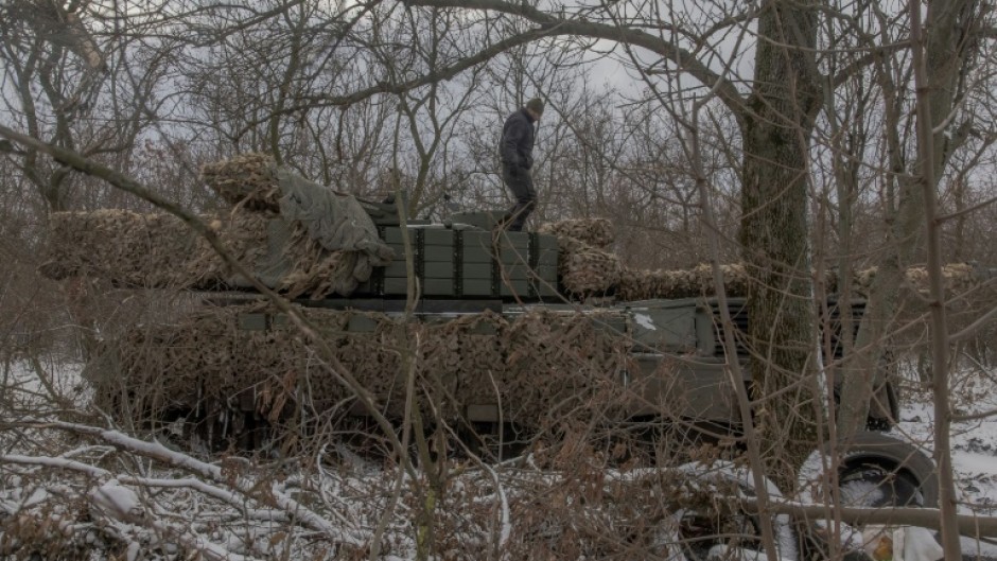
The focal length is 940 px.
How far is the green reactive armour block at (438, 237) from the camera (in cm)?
905.5
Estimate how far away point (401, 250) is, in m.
9.062
